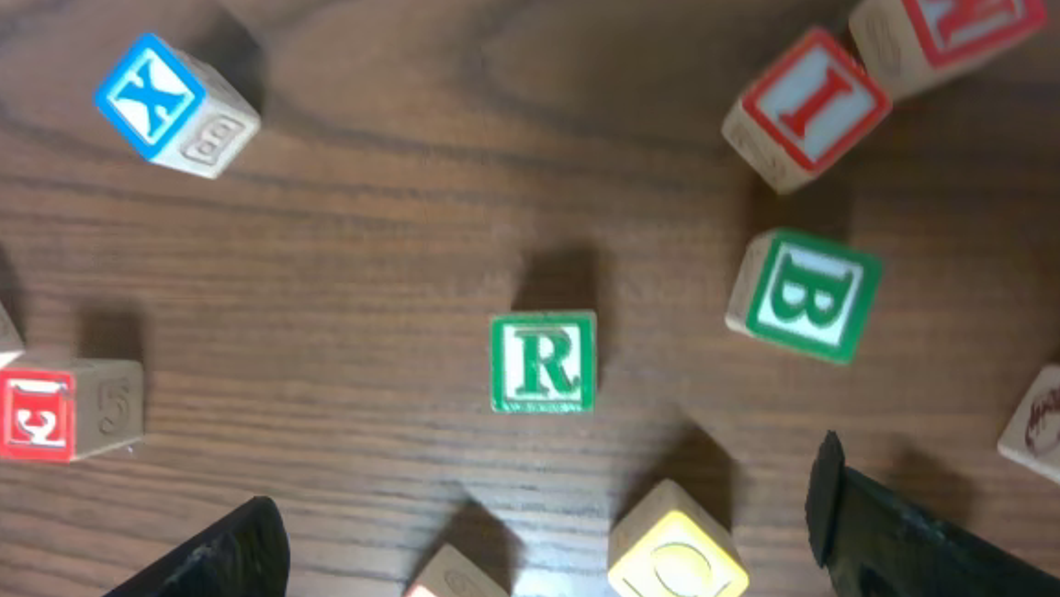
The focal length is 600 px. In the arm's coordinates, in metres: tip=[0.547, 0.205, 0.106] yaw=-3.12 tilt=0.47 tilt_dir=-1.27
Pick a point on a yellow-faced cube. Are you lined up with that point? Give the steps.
Yellow-faced cube: at (676, 570)
Going straight down, the gripper lands at: (580, 427)
Gap right in the image: about 0.029 m
Gap up in the image: about -0.037 m
Image right, in the arm's axes = (cos(yaw), sin(yaw)) = (cos(-3.12), sin(-3.12)) = (-1.000, -0.022)
Image up, in the arm's axes = (-sin(yaw), cos(yaw)) = (0.022, -1.000)
Move = gap right * image right + gap up * image up = 0.029 * (-1.000, -0.022) + (-0.037) * (0.022, -1.000) = (-0.030, 0.036) m
Target = tip + move = (0.547, 0.205) + (-0.030, 0.036) = (0.517, 0.241) m
Distance to move = sqrt((-0.030)^2 + 0.036^2) = 0.047 m
Lined up (within 0.02 m)? 0.047 >= 0.02, so no
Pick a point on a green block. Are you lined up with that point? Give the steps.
Green block: at (542, 340)
Going straight down, the gripper lands at: (580, 427)
Gap right in the image: about -0.009 m
Gap up in the image: about 0.029 m
Image right, in the arm's axes = (cos(yaw), sin(yaw)) = (cos(-3.12), sin(-3.12)) = (-1.000, -0.022)
Image up, in the arm's axes = (-sin(yaw), cos(yaw)) = (0.022, -1.000)
Move = gap right * image right + gap up * image up = -0.009 * (-1.000, -0.022) + 0.029 * (0.022, -1.000) = (0.010, -0.029) m
Target = tip + move = (0.547, 0.205) + (0.010, -0.029) = (0.557, 0.176) m
Distance to move = sqrt(0.010^2 + (-0.029)^2) = 0.031 m
Lined up (within 0.02 m)? 0.031 >= 0.02, so no
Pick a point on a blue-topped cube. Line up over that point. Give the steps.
Blue-topped cube: at (186, 120)
Going straight down, the gripper lands at: (580, 427)
Gap right in the image: about -0.123 m
Gap up in the image: about 0.099 m
Image right, in the arm's axes = (cos(yaw), sin(yaw)) = (cos(-3.12), sin(-3.12)) = (-1.000, -0.022)
Image up, in the arm's axes = (-sin(yaw), cos(yaw)) = (0.022, -1.000)
Move = gap right * image right + gap up * image up = -0.123 * (-1.000, -0.022) + 0.099 * (0.022, -1.000) = (0.125, -0.096) m
Target = tip + move = (0.547, 0.205) + (0.125, -0.096) = (0.672, 0.109) m
Distance to move = sqrt(0.125^2 + (-0.096)^2) = 0.158 m
Lined up before moving (within 0.02 m)? 0.158 >= 0.02, so no
